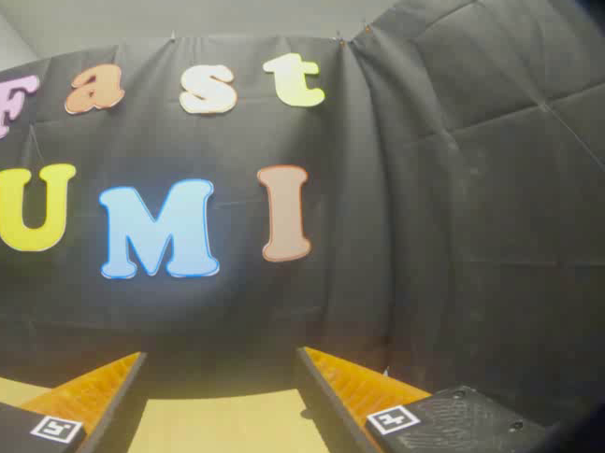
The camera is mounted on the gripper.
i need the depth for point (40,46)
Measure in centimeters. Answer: 157.5
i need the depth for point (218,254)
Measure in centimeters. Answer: 84.5
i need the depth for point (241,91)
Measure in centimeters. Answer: 107.4
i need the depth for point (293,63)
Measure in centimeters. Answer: 119.9
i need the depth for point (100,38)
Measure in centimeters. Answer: 182.2
